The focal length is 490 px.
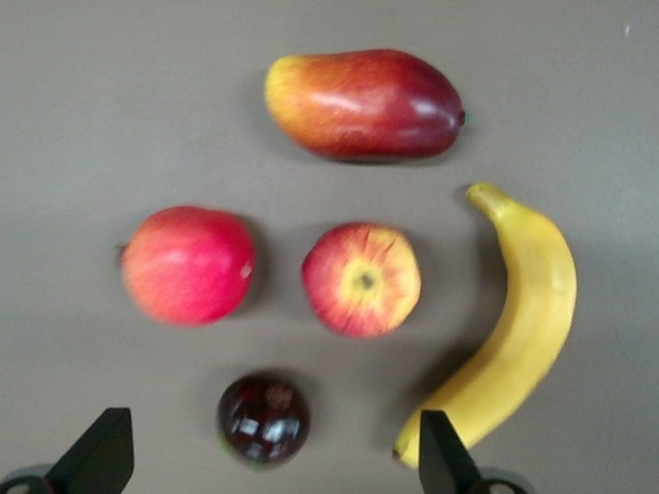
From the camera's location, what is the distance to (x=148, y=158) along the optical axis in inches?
13.43

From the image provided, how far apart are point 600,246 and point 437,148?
5.39 inches

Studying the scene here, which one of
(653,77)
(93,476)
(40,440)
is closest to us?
(93,476)

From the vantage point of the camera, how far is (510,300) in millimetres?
316

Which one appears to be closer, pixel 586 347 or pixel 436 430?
pixel 436 430

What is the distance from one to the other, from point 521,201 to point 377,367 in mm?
151

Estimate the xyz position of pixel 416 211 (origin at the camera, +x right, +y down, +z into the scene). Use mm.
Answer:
(59, -25, 338)

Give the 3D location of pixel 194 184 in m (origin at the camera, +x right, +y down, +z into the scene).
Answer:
(-0.095, -0.044, 0.341)

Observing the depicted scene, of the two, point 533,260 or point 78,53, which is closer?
point 533,260

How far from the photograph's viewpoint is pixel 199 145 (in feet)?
1.114

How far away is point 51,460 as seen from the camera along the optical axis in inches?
14.09

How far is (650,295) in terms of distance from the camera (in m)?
0.336

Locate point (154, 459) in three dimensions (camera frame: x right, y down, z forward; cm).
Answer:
(-13.1, 15.9, 35.5)

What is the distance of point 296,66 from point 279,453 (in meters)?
0.236

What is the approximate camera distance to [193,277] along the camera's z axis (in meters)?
0.278

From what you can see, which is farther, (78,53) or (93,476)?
(78,53)

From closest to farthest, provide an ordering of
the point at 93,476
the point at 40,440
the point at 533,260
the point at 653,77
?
the point at 93,476 → the point at 533,260 → the point at 653,77 → the point at 40,440

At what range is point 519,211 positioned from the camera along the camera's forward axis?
313 millimetres

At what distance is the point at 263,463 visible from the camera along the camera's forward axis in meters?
0.302

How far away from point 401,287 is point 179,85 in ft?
0.682

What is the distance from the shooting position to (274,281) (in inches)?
13.55

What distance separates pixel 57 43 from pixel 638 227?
0.421m

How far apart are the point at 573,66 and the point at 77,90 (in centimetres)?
34.1
